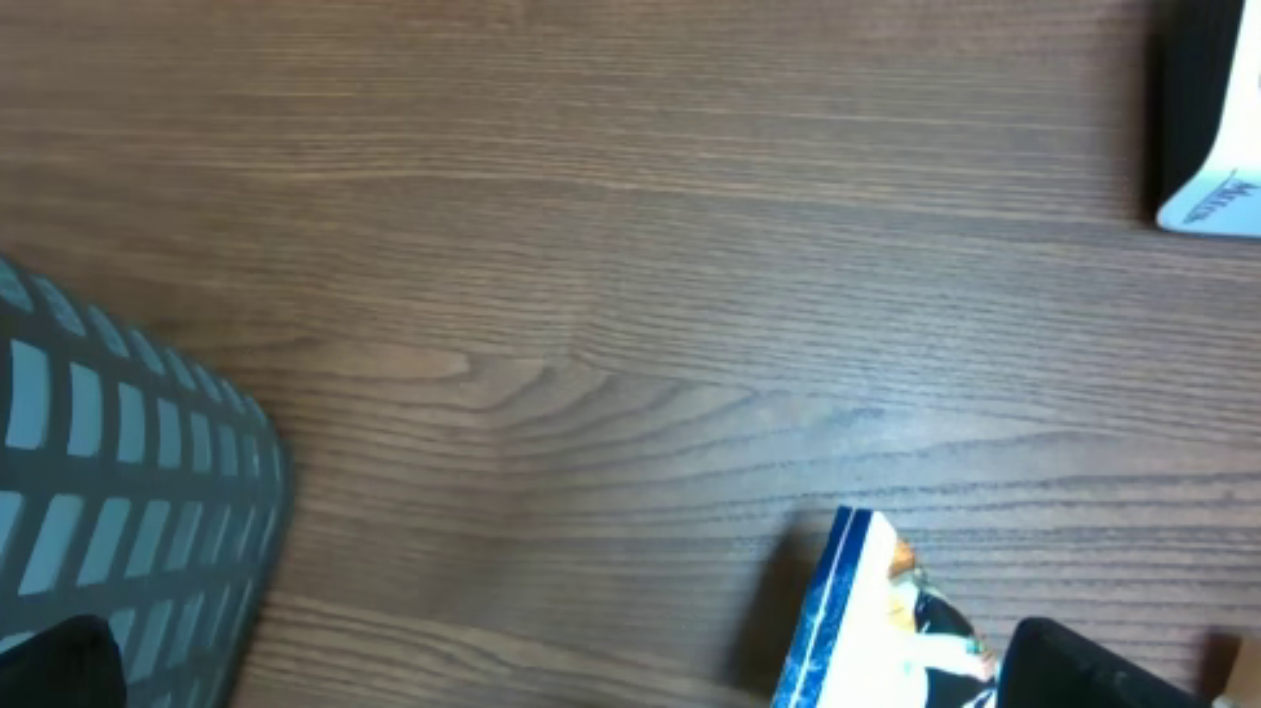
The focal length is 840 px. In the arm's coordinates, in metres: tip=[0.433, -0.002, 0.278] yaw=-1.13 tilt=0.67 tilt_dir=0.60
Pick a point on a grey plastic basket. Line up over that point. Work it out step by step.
Grey plastic basket: pixel (1, 471)
Going straight down, the gripper lands at: (621, 577)
Error right in the image ≈ -0.129 m
Error up in the image ≈ 0.028 m
Image right, in the arm's axes = (cos(yaw), sin(yaw)) = (cos(-1.13), sin(-1.13)) = (0.427, -0.904)
Image up, in the arm's axes = (-sin(yaw), cos(yaw)) = (0.904, 0.427)
Move = error right × image right + error up × image up = -0.129 × (0.427, -0.904) + 0.028 × (0.904, 0.427) = (-0.030, 0.129) m
Target = tip + move = (0.433, -0.002) + (-0.030, 0.129) = (0.403, 0.127) m
Distance to move = √((-0.030)² + 0.129²) = 0.132 m
Lined up to begin with (within 0.02 m)? 0.132 ≥ 0.02, so no
